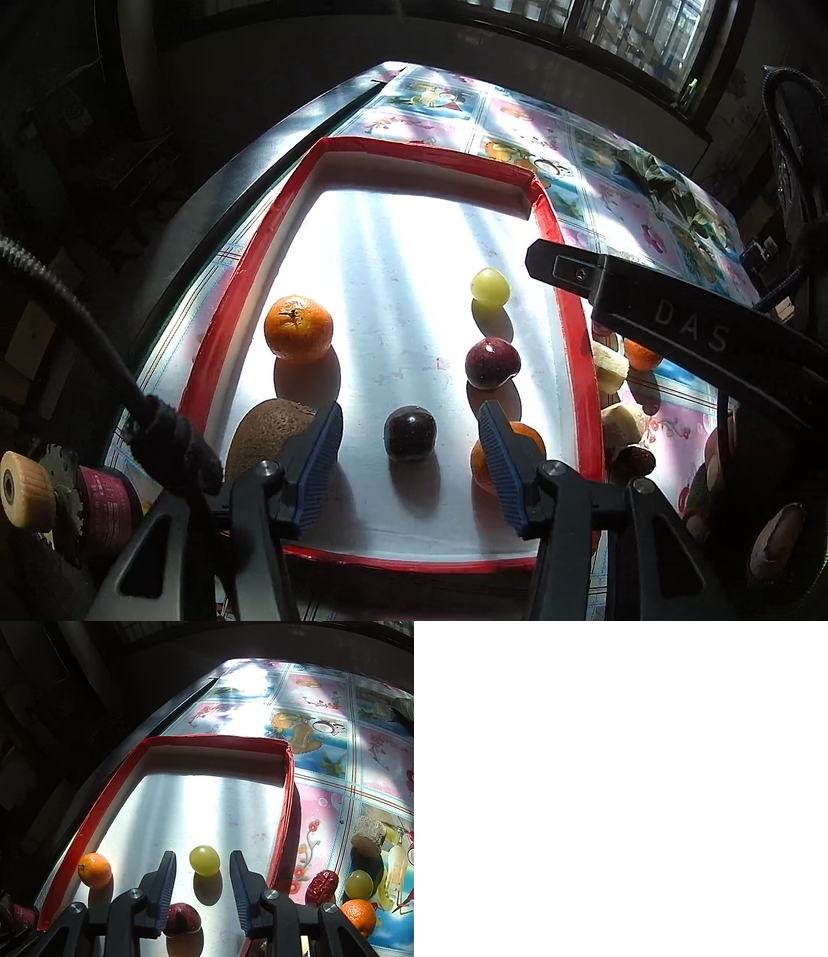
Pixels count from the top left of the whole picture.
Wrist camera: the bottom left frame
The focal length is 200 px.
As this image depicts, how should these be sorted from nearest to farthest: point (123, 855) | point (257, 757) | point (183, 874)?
point (183, 874) < point (123, 855) < point (257, 757)

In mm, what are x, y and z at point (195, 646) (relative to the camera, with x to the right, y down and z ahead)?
(-68, -967, 1098)

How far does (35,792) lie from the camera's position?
1.16 meters

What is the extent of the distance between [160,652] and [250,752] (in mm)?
1468

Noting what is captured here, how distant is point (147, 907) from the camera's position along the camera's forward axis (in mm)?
68

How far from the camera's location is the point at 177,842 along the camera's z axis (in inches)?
7.20

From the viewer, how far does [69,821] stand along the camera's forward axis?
0.24m

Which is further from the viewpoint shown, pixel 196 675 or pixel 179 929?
pixel 196 675

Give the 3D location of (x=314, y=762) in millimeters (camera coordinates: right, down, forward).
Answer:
(123, -33, 204)

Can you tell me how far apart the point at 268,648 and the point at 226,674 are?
0.79 metres

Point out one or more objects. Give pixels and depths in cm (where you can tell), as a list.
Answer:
- green grape (205, 860): 14.4 cm
- orange (360, 918)
- patterned desk (327, 801): 16.9 cm
- red date (322, 887): 11.0 cm

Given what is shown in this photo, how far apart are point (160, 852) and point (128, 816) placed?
0.07 metres

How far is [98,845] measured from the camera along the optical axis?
0.20m

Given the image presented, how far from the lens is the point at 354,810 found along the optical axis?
0.15 m

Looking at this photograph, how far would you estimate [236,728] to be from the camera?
0.28 meters

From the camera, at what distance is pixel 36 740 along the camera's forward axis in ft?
3.56

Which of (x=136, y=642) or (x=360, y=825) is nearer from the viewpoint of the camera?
(x=360, y=825)

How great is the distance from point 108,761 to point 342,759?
13.87 inches
